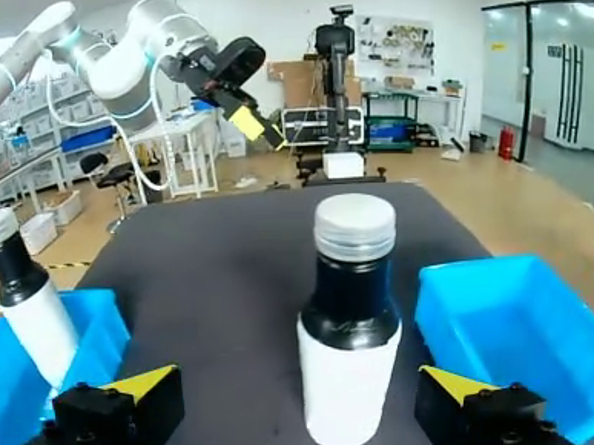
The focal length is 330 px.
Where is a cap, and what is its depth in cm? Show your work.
Location: (353, 223)
Opposite edges: (315, 227), (395, 227)
Apparent size = 395 - 315 = 80 px
Actual size ≈ 3.8 cm
Depth = focal length · actual size / apparent size = 330 · 3.8 / 80 = 15.7 cm
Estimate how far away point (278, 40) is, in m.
3.460
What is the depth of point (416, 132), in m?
3.989
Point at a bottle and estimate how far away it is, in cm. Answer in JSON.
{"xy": [350, 329], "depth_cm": 16.8}
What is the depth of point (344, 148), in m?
2.552
